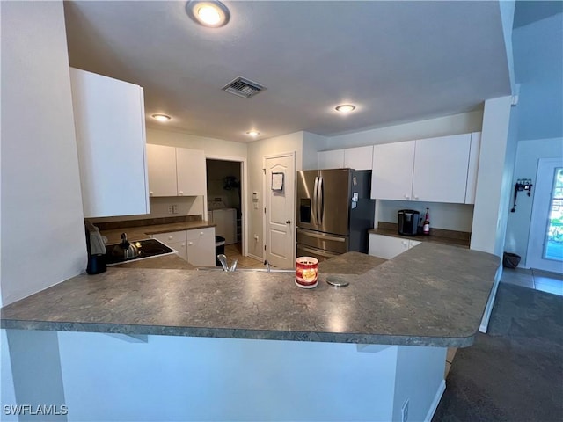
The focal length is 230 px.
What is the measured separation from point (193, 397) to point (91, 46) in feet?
6.79

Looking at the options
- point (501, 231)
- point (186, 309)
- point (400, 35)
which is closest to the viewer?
point (186, 309)

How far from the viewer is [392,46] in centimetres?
139

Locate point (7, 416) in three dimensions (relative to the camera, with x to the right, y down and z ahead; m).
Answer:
(-1.01, 0.76, 0.83)

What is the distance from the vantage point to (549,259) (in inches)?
160

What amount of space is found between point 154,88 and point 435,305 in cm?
254

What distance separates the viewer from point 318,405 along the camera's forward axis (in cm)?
98

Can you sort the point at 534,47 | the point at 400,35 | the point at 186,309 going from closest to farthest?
the point at 186,309
the point at 400,35
the point at 534,47

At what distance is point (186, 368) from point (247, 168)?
3984 mm

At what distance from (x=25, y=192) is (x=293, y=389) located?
4.32ft

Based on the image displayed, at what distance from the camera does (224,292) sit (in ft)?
3.15

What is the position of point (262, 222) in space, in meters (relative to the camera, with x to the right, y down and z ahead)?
(-0.37, 0.23, 4.45)

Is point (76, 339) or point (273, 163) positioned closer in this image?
point (76, 339)

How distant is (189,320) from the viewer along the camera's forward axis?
755 mm

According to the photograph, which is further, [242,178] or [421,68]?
[242,178]

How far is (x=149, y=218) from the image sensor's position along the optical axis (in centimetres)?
356

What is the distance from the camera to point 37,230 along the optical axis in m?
0.89

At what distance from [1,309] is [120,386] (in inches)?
22.2

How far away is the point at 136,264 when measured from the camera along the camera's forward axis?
5.73 feet

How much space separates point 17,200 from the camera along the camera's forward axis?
2.68 ft

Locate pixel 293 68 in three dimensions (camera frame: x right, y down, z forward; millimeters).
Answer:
(87, -1048, 1654)

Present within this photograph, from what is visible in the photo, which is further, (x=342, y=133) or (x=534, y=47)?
(x=342, y=133)

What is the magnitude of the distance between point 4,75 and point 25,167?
31 centimetres
